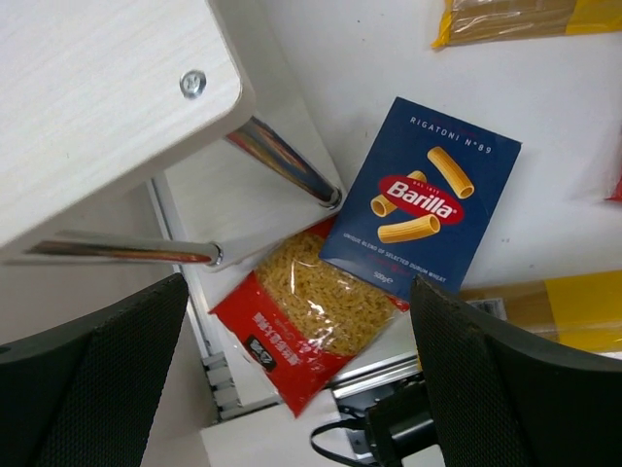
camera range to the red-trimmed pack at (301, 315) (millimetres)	452
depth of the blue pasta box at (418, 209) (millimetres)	381
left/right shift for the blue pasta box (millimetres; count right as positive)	112
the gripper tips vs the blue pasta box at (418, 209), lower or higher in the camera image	lower
